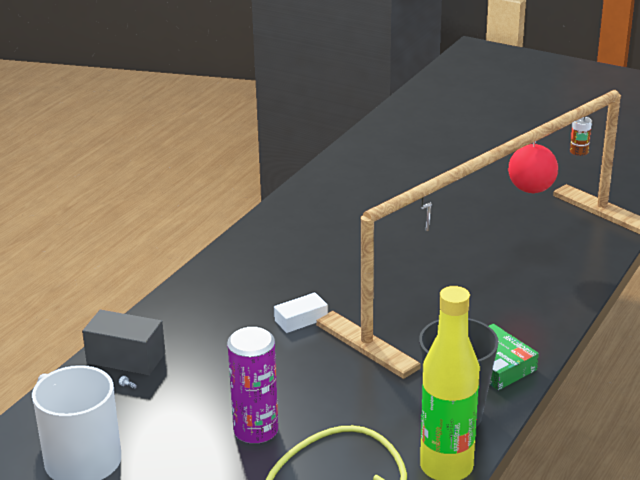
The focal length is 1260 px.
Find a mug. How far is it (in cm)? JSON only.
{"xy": [79, 433], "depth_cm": 136.7}
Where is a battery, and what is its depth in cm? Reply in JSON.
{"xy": [580, 136], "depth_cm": 177.2}
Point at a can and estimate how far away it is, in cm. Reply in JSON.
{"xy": [253, 385], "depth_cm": 140.9}
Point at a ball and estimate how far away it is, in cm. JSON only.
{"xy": [533, 168], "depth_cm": 169.0}
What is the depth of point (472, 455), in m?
1.401
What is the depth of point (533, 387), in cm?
154.1
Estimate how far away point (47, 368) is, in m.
2.684
